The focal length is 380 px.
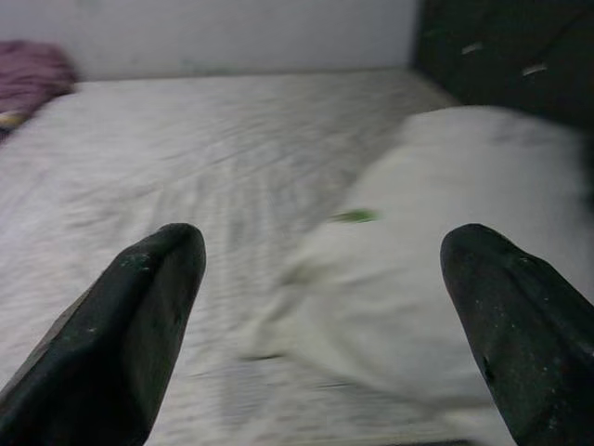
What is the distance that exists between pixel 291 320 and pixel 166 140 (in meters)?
0.680

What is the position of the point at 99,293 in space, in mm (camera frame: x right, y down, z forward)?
(-35, 12, 65)

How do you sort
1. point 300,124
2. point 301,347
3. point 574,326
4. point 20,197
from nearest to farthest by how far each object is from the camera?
1. point 574,326
2. point 301,347
3. point 20,197
4. point 300,124

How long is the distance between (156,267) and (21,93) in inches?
55.52

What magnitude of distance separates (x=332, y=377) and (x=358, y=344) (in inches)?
2.13

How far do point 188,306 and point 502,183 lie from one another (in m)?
0.468

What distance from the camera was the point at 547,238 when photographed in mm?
403

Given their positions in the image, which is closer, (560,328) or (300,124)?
(560,328)

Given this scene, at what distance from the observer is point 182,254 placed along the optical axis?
0.285ft

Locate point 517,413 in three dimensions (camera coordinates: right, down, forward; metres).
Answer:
(0.041, 0.036, 0.072)

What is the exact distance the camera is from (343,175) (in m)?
0.813

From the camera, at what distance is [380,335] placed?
400 millimetres

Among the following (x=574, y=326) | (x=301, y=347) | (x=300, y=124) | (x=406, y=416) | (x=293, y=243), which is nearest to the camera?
(x=574, y=326)

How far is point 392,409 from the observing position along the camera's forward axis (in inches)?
15.93

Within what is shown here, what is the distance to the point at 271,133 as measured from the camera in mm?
983

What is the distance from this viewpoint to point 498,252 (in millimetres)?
81

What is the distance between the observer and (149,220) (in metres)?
0.677

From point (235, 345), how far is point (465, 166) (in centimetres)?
37.7

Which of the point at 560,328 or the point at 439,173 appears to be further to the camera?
the point at 439,173

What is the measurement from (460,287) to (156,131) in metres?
1.031

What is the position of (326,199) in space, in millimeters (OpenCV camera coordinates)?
(48, -50, 736)

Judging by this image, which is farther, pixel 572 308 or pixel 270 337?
pixel 270 337

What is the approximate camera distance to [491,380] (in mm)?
81
